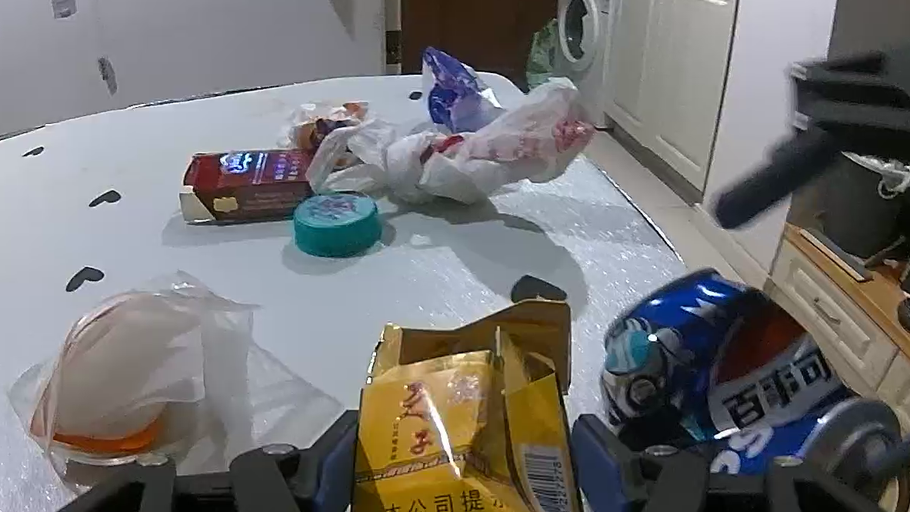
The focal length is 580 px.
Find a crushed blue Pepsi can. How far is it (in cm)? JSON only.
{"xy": [718, 376], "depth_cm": 18.1}
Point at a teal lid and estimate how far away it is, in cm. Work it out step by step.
Location: (338, 225)
Endpoints: (292, 225), (381, 225)
Size in pixels = 381 - 292 = 89 px
True size ≈ 5.0 cm
Distance = focal length * true size / size in pixels = 580 * 5.0 / 89 = 32.6 cm
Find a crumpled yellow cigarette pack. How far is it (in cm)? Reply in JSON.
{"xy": [458, 413], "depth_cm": 12.7}
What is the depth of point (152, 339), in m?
0.20
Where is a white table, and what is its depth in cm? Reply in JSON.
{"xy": [11, 230], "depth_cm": 33.6}
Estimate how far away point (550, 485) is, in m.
0.12
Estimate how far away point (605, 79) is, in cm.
252.9
